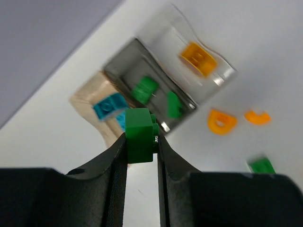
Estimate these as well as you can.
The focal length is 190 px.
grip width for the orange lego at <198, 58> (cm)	3.3
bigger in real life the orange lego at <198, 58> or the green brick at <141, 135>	orange lego
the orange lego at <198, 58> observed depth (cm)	32.0
